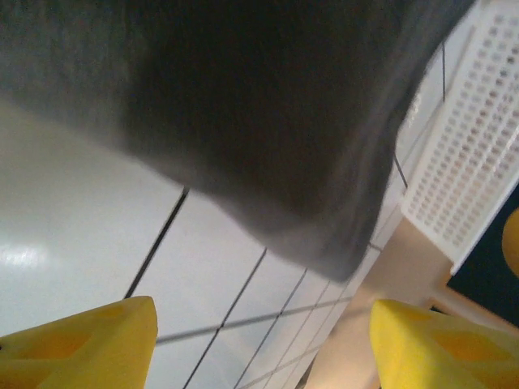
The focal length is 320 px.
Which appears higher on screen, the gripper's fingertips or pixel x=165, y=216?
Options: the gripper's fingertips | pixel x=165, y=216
pixel x=165, y=216
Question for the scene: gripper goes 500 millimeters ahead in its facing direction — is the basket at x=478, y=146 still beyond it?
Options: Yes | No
No
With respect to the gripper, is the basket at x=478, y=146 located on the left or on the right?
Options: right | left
right
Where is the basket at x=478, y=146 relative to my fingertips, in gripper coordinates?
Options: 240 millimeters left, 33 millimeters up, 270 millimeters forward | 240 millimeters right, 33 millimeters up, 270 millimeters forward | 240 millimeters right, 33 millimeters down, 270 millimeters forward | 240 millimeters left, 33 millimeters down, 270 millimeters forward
240 millimeters right, 33 millimeters down, 270 millimeters forward
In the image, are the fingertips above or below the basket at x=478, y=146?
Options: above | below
below
